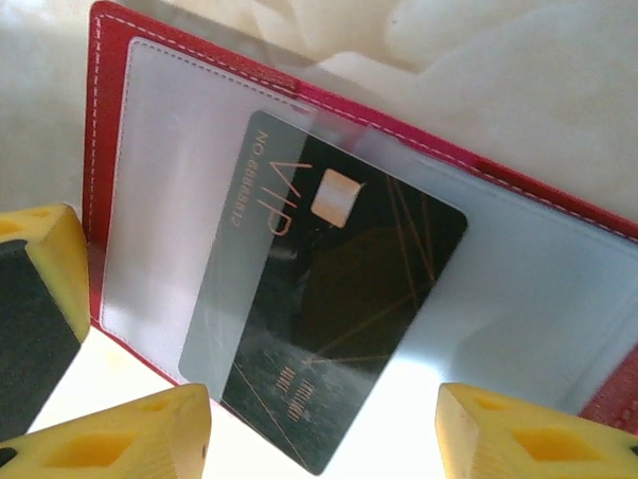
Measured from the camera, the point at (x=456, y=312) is 9.1 centimeters away.
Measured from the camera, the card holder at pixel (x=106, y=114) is 11.4 centimeters away.
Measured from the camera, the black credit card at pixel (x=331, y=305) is 10.1 centimeters away.
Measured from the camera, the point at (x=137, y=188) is 11.8 centimeters away.
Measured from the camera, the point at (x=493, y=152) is 9.0 centimeters away.
